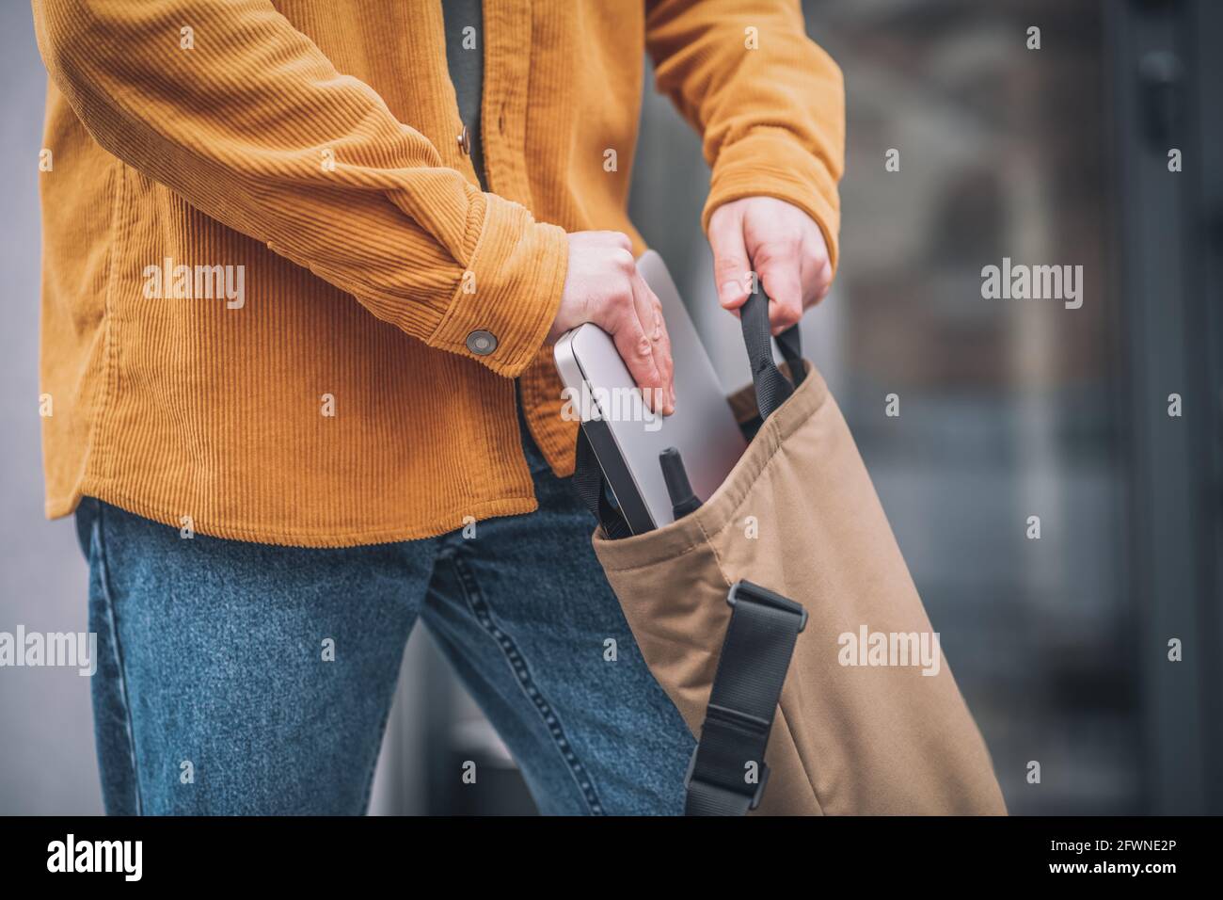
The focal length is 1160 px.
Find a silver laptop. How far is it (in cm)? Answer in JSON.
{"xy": [639, 424], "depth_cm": 82.0}
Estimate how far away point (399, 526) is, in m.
0.857
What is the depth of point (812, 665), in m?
0.823
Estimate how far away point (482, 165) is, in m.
0.909
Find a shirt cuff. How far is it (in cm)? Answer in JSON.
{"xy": [505, 289], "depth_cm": 76.8}
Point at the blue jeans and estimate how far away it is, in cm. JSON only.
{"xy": [317, 716], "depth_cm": 87.1}
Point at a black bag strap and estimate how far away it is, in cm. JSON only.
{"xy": [742, 701], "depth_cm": 75.5}
